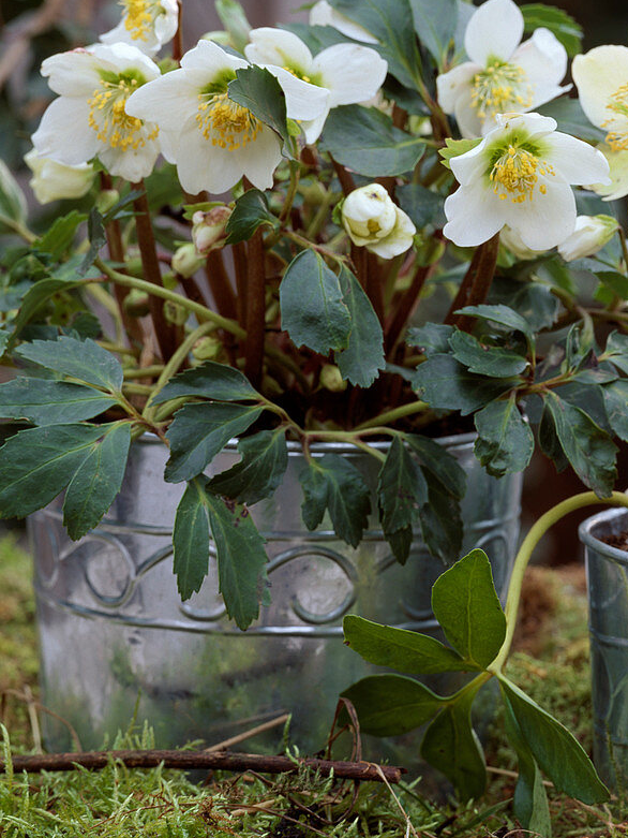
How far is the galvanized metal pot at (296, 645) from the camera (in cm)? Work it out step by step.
Endpoints: (33, 575), (510, 575)
Real size: about 20.5 cm
Size in pixels = 510 - 33 = 477 px
Focal length: about 3790 px
Distance from the camera = focal length * real size / size in pixels = 3790 * 20.5 / 477 = 162.9 cm
